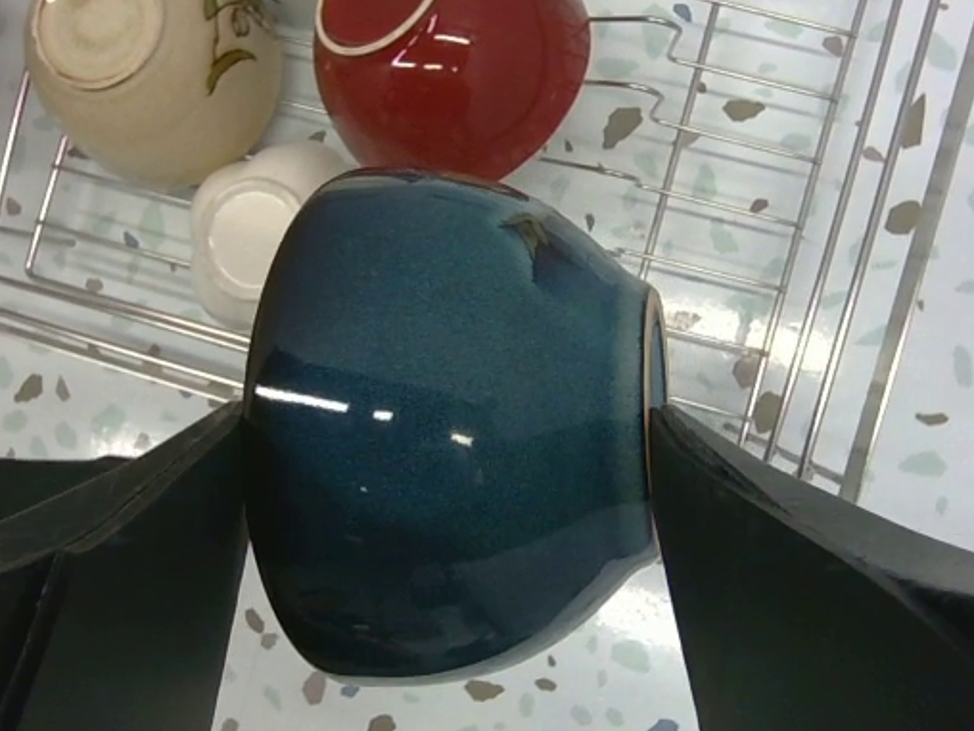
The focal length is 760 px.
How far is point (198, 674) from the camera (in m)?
0.110
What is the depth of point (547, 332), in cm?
13.2
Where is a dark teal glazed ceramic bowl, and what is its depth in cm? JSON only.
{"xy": [455, 380], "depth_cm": 12.5}
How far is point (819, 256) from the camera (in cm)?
36.0
